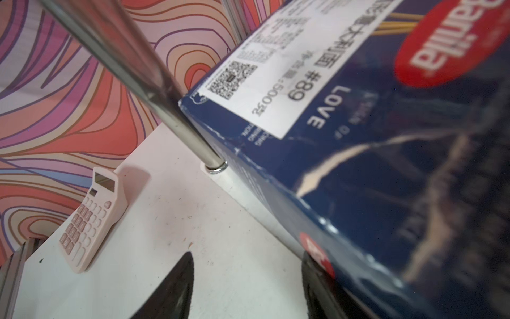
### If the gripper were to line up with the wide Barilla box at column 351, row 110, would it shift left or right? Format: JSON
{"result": "right"}

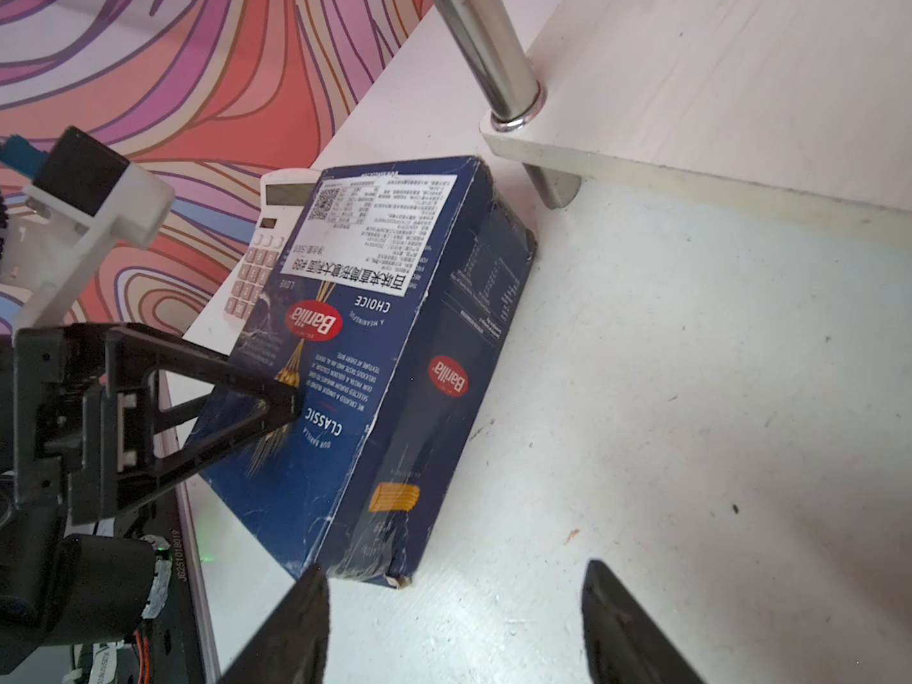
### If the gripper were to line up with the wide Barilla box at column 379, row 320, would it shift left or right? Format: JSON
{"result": "left"}

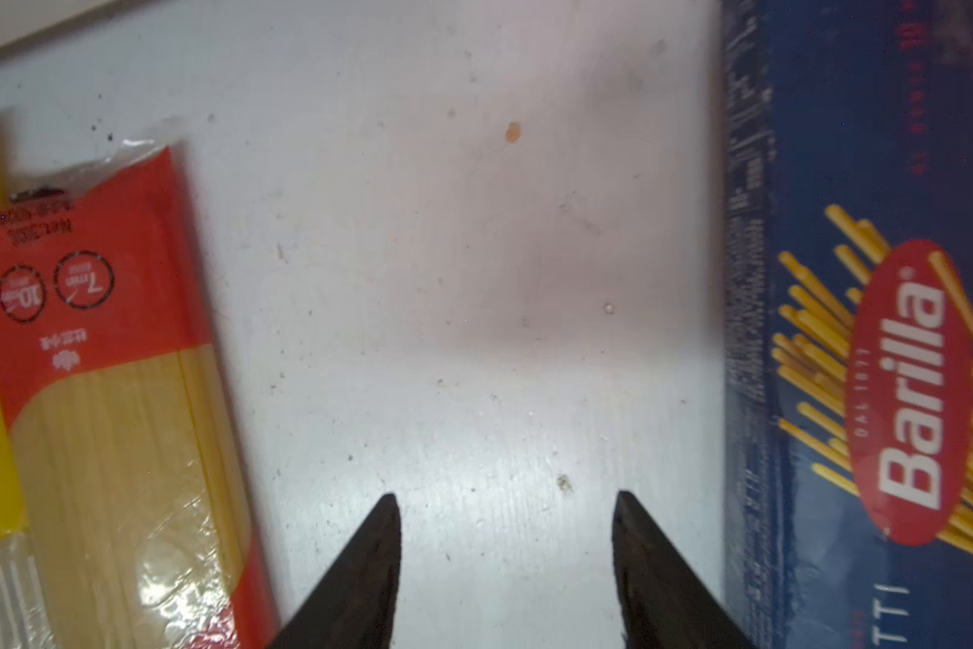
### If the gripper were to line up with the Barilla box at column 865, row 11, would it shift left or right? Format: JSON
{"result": "right"}

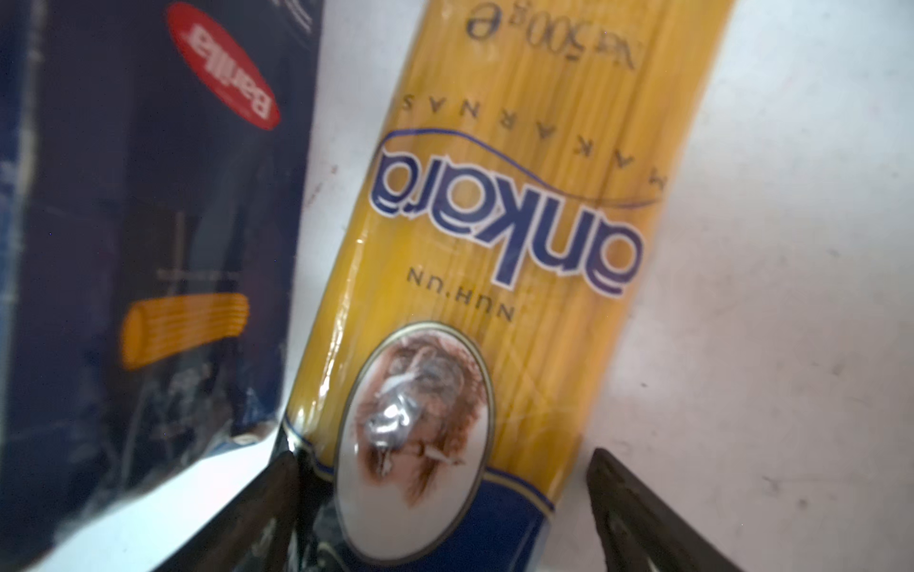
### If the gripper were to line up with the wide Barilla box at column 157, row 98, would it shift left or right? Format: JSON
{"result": "left"}

